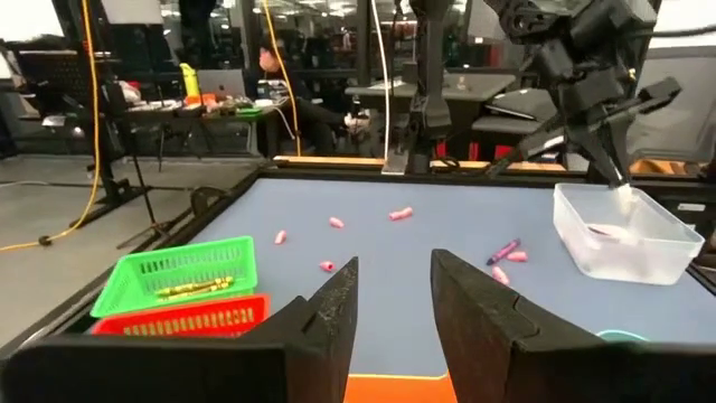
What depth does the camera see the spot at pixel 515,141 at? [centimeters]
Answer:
That's 99.5 centimeters.
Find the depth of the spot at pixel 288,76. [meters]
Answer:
2.591 meters from the camera.
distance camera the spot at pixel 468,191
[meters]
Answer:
The spot at pixel 468,191 sits about 0.739 meters away.
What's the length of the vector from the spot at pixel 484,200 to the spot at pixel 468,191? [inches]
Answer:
Best guess: 2.0 inches.
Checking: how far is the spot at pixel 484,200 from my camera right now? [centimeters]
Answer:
The camera is 69.6 centimeters from the spot at pixel 484,200.
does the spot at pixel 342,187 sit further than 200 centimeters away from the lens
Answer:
no
